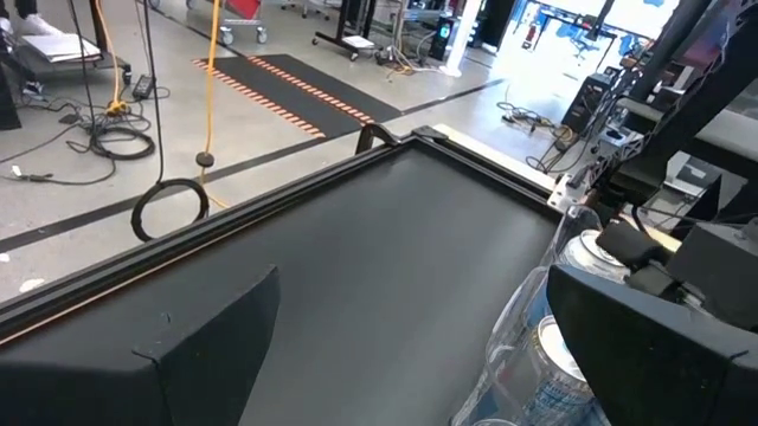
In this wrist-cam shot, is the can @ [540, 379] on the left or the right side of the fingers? Right
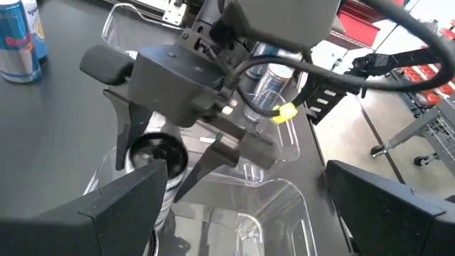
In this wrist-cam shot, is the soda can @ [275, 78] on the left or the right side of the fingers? Right
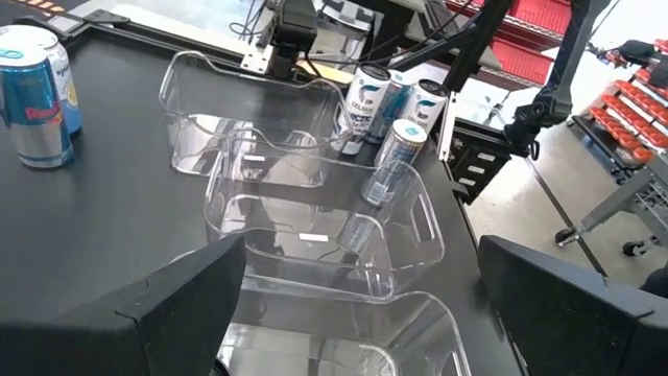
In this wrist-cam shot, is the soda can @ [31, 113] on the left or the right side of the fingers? Left
